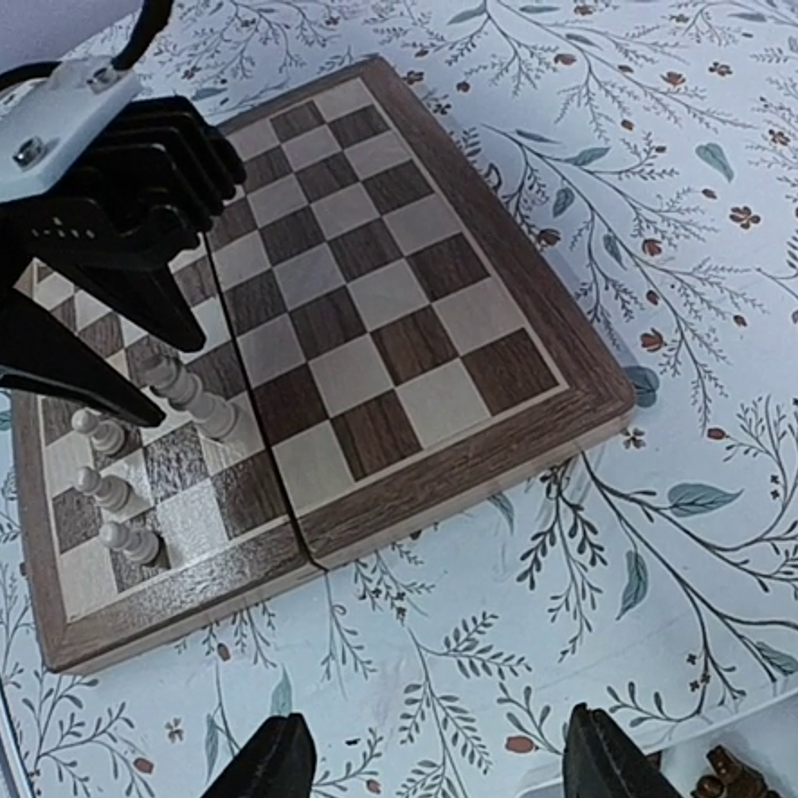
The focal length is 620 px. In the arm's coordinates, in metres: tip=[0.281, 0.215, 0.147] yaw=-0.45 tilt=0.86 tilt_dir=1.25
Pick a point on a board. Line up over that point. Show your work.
Board: pixel (406, 359)
Spot straight below the gripper: (490, 705)
Offset right in the image ≈ -0.026 m
Offset up in the image ≈ 0.139 m
Image right, in the arm's axes = (cos(yaw), sin(yaw)) = (cos(-0.45), sin(-0.45)) = (0.900, -0.435)
Image up, in the arm's axes = (-sin(yaw), cos(yaw)) = (0.435, 0.900)
Move = offset right × image right + offset up × image up = -0.026 × (0.900, -0.435) + 0.139 × (0.435, 0.900) = (0.037, 0.136) m
Goal = tip + move = (0.281, 0.215) + (0.037, 0.136) = (0.318, 0.351) m
Length of the move = √(0.037² + 0.136²) = 0.141 m
Lined up already (within 0.02 m)? 0.141 ≥ 0.02, so no
